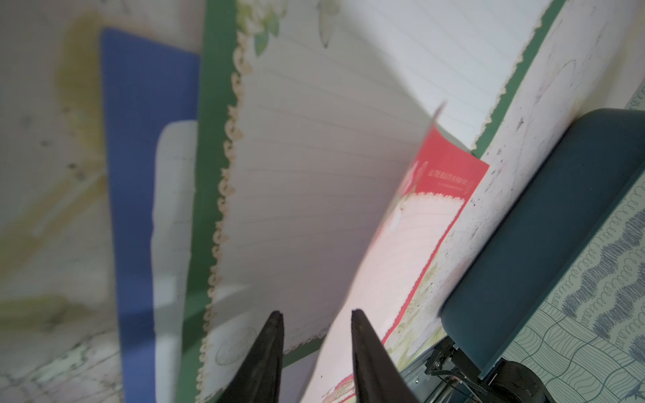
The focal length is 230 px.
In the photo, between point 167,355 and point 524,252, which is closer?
point 167,355

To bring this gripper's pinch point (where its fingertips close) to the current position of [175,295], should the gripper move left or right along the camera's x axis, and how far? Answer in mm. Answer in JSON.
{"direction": "left", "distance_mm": 49}

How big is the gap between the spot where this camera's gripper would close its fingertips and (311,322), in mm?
44

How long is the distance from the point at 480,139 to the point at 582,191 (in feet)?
0.65

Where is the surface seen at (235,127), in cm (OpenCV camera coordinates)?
(-2.3, -1.8, 6.5)

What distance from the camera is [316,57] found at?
0.07m

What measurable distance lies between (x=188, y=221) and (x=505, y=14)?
160 millimetres

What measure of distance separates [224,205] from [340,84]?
54 mm

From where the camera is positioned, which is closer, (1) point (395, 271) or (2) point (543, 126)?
(1) point (395, 271)

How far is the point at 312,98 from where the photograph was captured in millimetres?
73

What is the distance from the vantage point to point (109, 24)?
45 mm

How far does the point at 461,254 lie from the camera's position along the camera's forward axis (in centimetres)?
25.8

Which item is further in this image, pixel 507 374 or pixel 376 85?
pixel 507 374

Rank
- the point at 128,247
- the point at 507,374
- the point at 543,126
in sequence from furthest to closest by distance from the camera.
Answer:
1. the point at 507,374
2. the point at 543,126
3. the point at 128,247

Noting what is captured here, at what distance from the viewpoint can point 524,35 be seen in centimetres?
12.5

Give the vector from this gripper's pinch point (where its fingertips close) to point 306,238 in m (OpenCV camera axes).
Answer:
(-0.005, -0.033, 0.005)

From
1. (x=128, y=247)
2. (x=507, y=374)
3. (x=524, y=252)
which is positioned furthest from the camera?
(x=507, y=374)

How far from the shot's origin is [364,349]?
0.07 metres

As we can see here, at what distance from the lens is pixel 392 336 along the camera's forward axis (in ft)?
0.79

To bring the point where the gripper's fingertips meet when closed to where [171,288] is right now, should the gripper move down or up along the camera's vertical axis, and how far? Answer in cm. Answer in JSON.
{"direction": "up", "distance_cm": 2.1}

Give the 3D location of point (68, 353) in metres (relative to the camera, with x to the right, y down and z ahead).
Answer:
(-0.076, 0.045, 0.068)

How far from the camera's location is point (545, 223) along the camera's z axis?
0.829ft

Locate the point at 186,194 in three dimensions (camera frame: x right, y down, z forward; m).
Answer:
(-0.038, 0.000, 0.065)

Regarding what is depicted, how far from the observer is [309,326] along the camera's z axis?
13.4 cm

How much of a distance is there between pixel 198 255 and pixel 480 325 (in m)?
0.32

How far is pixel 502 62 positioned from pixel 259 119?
0.455 feet

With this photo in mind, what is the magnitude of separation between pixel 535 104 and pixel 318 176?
219mm
